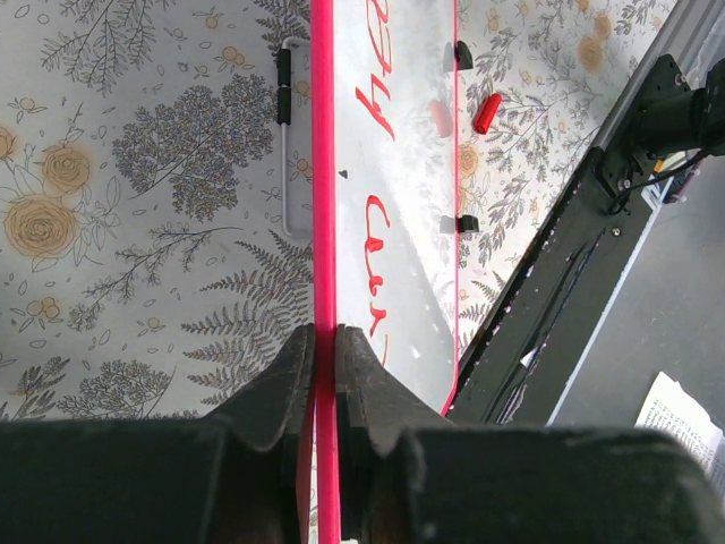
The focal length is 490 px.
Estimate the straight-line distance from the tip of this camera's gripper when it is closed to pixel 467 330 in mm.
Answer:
340

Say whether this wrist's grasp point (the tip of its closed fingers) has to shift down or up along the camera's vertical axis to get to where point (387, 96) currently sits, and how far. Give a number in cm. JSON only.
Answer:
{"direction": "up", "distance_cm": 9.5}

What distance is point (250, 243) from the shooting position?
1.192ft

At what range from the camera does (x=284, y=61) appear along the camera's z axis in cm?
37.1

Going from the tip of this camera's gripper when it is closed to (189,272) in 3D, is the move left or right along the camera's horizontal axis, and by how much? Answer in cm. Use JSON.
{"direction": "left", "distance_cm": 11.4}

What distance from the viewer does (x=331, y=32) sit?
5.51 inches

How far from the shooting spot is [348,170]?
15.8cm

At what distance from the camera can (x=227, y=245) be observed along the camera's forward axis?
0.35 metres

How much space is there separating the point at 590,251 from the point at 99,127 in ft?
1.62

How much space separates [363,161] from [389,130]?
1.67 inches

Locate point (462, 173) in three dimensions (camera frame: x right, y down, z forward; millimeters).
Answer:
(94, -92, 464)

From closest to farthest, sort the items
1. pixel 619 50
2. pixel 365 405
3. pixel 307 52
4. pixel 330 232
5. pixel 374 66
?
pixel 365 405 → pixel 330 232 → pixel 374 66 → pixel 307 52 → pixel 619 50

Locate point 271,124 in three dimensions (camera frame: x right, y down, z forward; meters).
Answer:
(-0.070, -0.113, 0.370)

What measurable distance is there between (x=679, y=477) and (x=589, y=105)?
60.1cm

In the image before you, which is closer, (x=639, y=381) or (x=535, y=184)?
(x=535, y=184)

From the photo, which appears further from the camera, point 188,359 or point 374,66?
point 188,359

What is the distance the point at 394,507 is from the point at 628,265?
63.0cm

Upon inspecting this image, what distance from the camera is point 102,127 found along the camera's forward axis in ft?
1.03

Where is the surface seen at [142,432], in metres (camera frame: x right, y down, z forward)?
(-0.015, 0.011, 0.032)

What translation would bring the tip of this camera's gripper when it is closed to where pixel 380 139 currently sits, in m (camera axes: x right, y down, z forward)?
(0.016, -0.072, 0.045)

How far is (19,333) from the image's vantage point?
0.29 metres

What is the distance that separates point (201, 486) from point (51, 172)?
1.104 feet

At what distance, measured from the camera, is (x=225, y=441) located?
0.03 m

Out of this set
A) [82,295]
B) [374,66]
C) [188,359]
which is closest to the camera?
[374,66]

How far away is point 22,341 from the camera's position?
11.50 inches

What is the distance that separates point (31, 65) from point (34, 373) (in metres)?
0.19

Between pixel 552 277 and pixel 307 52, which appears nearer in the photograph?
pixel 307 52
